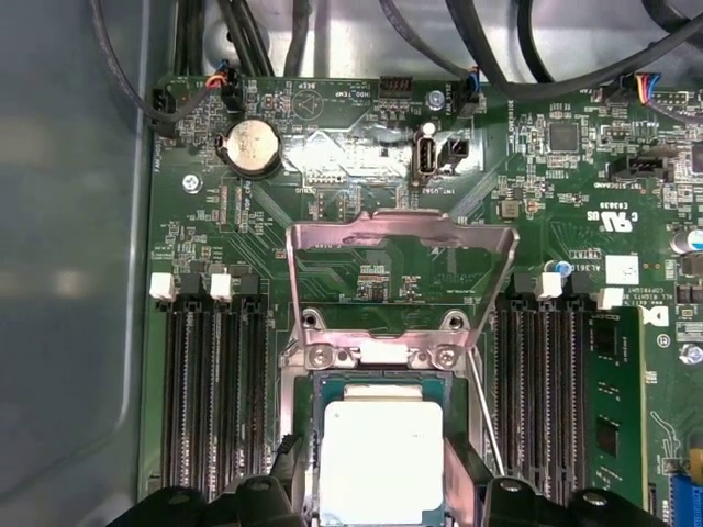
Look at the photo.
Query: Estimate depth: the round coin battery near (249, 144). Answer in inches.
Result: ~6.5 in
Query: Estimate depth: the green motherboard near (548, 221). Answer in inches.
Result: ~6.7 in
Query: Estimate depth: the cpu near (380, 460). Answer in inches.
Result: ~5.9 in
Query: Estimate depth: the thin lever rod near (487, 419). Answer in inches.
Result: ~6.4 in
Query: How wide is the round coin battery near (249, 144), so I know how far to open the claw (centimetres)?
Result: ~2.2 cm
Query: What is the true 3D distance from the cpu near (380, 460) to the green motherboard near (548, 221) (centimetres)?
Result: ~11.1 cm
